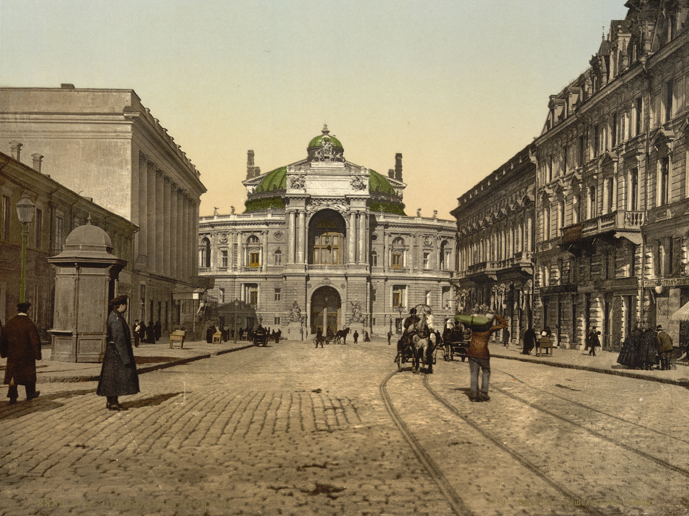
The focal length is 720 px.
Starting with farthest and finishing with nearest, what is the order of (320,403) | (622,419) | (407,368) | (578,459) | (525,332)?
(525,332), (407,368), (320,403), (622,419), (578,459)

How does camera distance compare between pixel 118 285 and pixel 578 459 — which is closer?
pixel 578 459

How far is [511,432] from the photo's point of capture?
10.7 meters

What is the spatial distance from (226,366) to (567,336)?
11.8 metres

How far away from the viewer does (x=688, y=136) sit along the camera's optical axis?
11.2m

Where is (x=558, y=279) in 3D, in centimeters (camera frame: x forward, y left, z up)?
(1793, -533, -53)

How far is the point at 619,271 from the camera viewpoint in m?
16.3

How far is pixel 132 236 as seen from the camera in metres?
19.7

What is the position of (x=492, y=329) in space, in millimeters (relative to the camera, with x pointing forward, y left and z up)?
(13272, -2721, -1315)

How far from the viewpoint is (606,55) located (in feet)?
49.7

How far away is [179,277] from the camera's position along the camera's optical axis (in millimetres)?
27393

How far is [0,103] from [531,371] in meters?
16.4

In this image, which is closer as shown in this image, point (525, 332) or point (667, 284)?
point (667, 284)

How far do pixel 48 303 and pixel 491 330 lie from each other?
13.8 m

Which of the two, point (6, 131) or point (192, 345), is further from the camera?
point (192, 345)

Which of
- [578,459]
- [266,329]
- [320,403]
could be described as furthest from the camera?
[266,329]

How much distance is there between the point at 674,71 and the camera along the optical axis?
44.7 ft

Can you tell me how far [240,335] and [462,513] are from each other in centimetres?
5418

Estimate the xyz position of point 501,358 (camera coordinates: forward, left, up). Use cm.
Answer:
(2955, -642, -411)

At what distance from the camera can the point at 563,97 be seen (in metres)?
16.5

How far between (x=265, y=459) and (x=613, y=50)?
37.1 feet

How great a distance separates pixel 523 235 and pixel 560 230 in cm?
767

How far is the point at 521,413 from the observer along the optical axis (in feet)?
41.6
